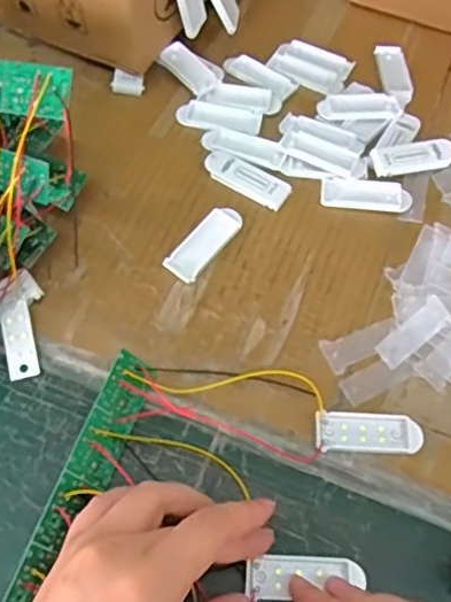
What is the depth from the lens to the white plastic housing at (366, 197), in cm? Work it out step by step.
Opposite edges: (320, 191), (412, 199)
Real span across the line of sight ≈ 6.0 cm
Apparent span = √((412 - 320)² + (199 - 191)²) = 92 px
Focal length ≈ 670 px
Depth = focal length × real span / apparent span = 670 × 6.0 / 92 = 43.7 cm
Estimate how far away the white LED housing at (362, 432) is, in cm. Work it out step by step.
Opposite edges: (315, 431), (423, 434)
Real span across the line of sight ≈ 5.8 cm
Apparent span = √((423 - 315)² + (434 - 431)²) = 108 px
Depth = focal length × real span / apparent span = 670 × 5.8 / 108 = 36.0 cm
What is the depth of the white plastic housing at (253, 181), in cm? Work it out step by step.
Opposite edges: (205, 158), (286, 199)
Real span across the line of sight ≈ 5.9 cm
Apparent span = √((286 - 205)² + (199 - 158)²) = 91 px
Depth = focal length × real span / apparent span = 670 × 5.9 / 91 = 43.4 cm
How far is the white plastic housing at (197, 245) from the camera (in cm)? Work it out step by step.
Opposite edges: (232, 209), (175, 275)
Real span across the line of sight ≈ 5.4 cm
Apparent span = √((232 - 175)² + (275 - 209)²) = 87 px
Depth = focal length × real span / apparent span = 670 × 5.4 / 87 = 41.6 cm
